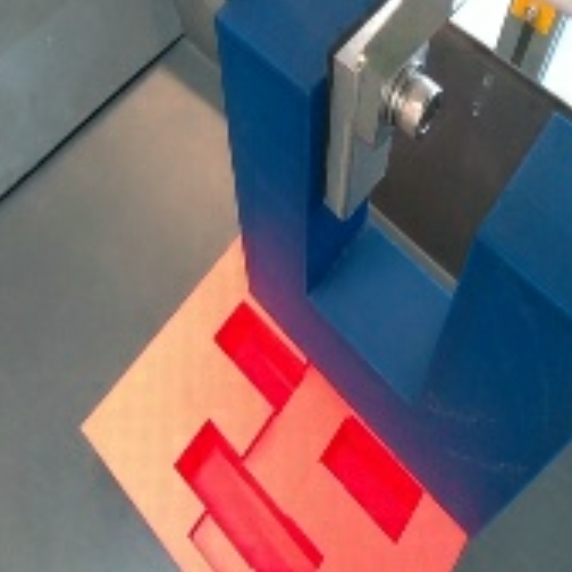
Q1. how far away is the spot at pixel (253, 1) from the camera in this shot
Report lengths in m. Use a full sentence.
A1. The spot at pixel (253, 1) sits 0.121 m from the camera.

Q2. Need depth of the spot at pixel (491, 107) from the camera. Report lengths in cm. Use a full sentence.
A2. From the viewpoint of this photo, the spot at pixel (491, 107) is 38.9 cm away.

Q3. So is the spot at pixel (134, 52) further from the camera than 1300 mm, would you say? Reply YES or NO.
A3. NO

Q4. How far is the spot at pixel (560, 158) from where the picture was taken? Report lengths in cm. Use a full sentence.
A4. The spot at pixel (560, 158) sits 10.0 cm from the camera.

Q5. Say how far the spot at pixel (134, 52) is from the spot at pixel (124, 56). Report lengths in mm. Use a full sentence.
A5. The estimated distance from the spot at pixel (124, 56) to the spot at pixel (134, 52) is 12 mm.

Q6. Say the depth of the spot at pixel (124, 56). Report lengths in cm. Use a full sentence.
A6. From where the picture was taken, the spot at pixel (124, 56) is about 55.6 cm away.

